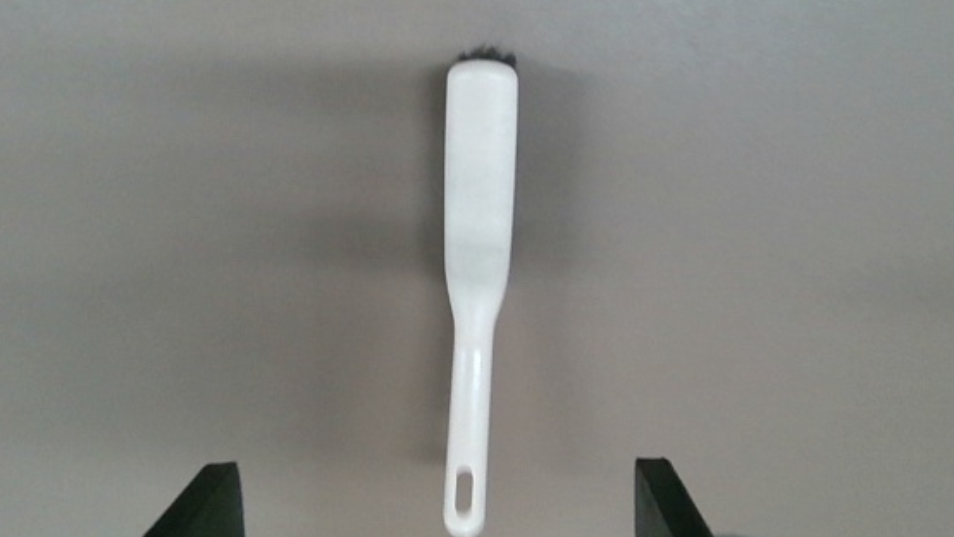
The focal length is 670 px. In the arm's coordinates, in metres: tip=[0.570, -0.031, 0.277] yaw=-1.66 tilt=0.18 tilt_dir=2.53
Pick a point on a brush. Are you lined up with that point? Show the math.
Brush: pixel (483, 209)
Going straight down, the gripper lands at: (495, 225)
Gap right in the picture ≈ -0.007 m
Gap up in the picture ≈ 0.009 m
Picture right, in the arm's axes = (cos(yaw), sin(yaw)) = (cos(-1.66), sin(-1.66)) = (-0.089, -0.996)
Picture up, in the arm's axes = (-sin(yaw), cos(yaw)) = (0.996, -0.089)
Move = gap right × picture right + gap up × picture up = -0.007 × (-0.089, -0.996) + 0.009 × (0.996, -0.089) = (0.010, 0.006) m
Target = tip + move = (0.570, -0.031) + (0.010, 0.006) = (0.580, -0.025) m
Distance to move = √(0.010² + 0.006²) = 0.012 m
Lined up (within 0.02 m)? 0.012 < 0.02, so yes
